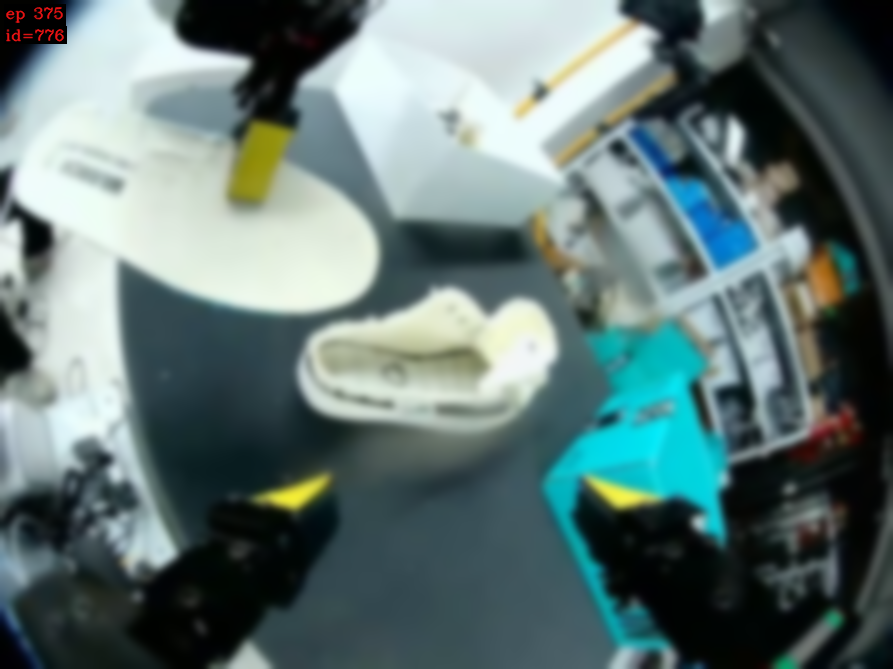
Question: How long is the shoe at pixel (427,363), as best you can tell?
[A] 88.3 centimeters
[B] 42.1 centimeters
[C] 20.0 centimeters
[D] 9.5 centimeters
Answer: C

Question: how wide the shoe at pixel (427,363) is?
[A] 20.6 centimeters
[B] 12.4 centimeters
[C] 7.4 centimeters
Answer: B

